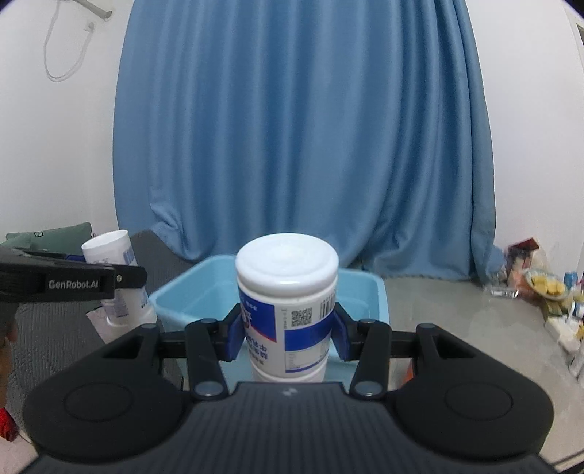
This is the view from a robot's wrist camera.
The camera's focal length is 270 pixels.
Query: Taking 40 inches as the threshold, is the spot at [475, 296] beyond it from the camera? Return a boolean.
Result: False
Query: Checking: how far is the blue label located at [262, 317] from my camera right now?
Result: Approx. 4 inches
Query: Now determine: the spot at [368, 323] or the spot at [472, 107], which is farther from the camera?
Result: The spot at [472, 107]
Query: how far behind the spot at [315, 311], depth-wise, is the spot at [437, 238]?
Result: Approx. 29 inches
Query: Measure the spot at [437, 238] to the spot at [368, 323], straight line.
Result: Approx. 35 inches
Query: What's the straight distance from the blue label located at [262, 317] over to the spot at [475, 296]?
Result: Approx. 34 inches
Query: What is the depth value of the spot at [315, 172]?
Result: Approx. 34 inches
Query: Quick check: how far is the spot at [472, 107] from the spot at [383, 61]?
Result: Approx. 13 inches
